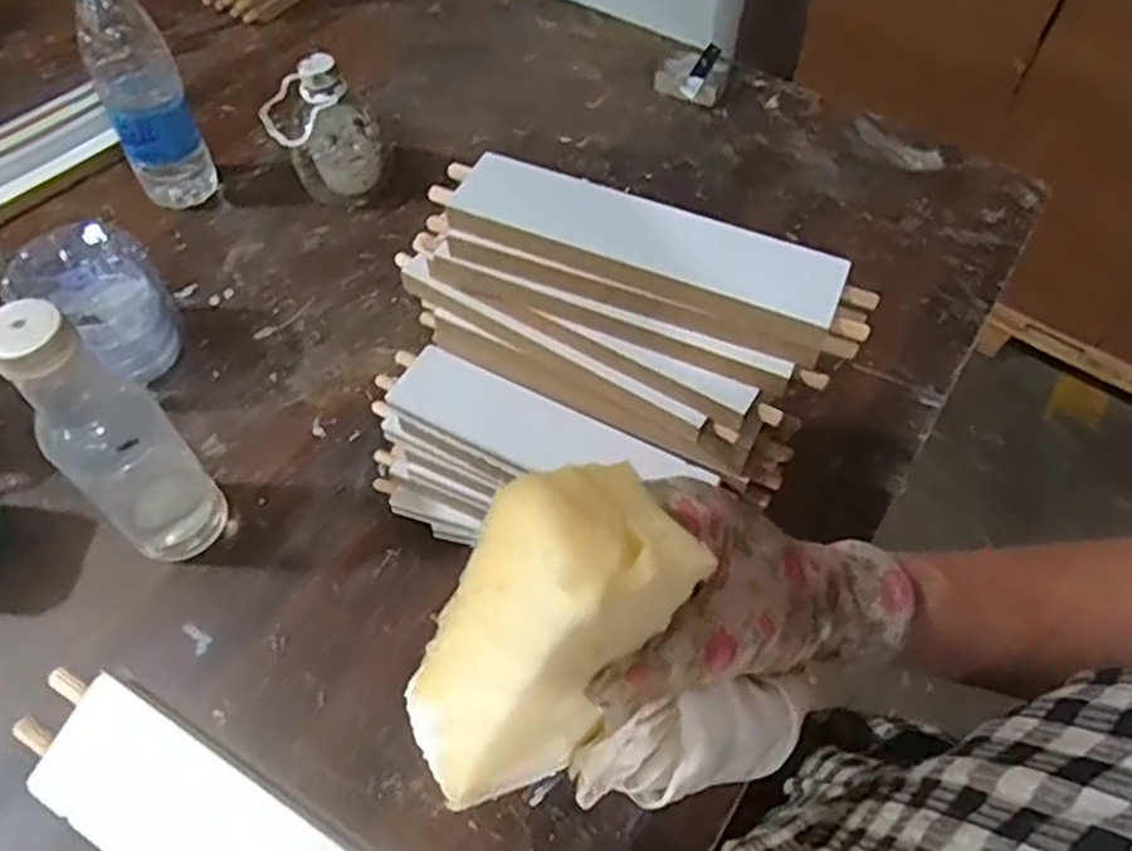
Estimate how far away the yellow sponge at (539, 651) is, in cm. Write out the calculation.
Opposite edges: (642, 481), (431, 774)
Physical span ≈ 10.8 cm
Span in pixels = √((642 − 431)² + (774 − 481)²) = 361 px
Focal length ≈ 800 px
Depth = focal length × physical span ÷ span in pixels = 800 × 10.8 ÷ 361 = 23.9 cm
